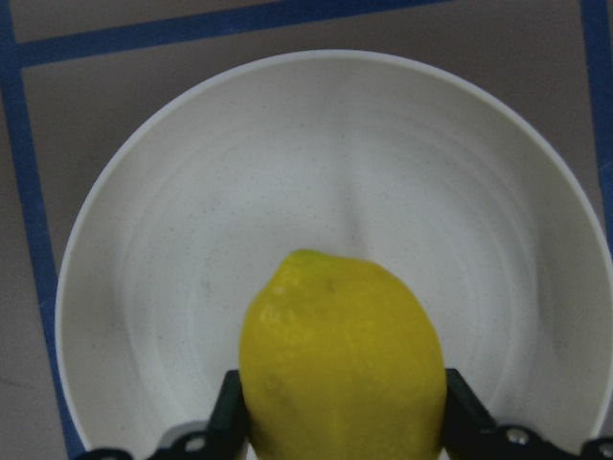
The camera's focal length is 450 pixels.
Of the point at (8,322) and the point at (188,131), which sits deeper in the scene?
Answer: the point at (8,322)
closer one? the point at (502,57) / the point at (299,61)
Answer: the point at (299,61)
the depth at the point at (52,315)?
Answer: 189 mm
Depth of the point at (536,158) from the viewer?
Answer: 154 mm
